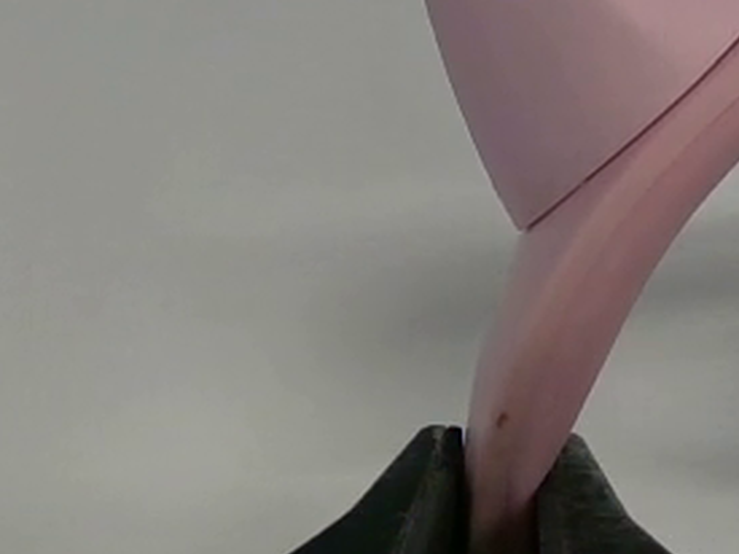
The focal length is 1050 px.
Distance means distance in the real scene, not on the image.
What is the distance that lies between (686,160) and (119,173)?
0.752ft

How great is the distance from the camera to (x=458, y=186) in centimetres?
28.6

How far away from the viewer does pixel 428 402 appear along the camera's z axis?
29.1 cm

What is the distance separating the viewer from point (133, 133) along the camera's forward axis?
0.309 meters

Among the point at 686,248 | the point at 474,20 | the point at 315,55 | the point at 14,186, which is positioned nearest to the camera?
the point at 474,20

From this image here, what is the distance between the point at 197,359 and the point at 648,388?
127 mm

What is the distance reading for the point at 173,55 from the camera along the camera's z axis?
0.305 meters

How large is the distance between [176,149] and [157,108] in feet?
0.040

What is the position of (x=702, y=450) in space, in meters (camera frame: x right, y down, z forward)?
(0.090, 0.047, 0.272)

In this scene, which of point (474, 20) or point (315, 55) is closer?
point (474, 20)

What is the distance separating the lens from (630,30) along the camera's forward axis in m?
0.107

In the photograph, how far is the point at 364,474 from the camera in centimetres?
29.7

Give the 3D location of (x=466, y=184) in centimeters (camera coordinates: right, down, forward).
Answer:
(2.7, -2.5, 28.5)

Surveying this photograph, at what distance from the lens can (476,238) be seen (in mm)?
285

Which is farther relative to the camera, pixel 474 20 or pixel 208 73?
pixel 208 73

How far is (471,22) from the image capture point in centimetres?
12.2

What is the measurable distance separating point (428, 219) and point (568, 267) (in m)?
0.177

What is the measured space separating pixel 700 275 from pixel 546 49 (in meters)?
0.172

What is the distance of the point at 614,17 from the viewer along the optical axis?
0.355 ft

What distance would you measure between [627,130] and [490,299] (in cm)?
17.8

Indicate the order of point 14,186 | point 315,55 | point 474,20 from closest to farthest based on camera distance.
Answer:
point 474,20 → point 315,55 → point 14,186

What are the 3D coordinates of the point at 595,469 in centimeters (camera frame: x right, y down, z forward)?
(2.7, 2.3, 12.3)
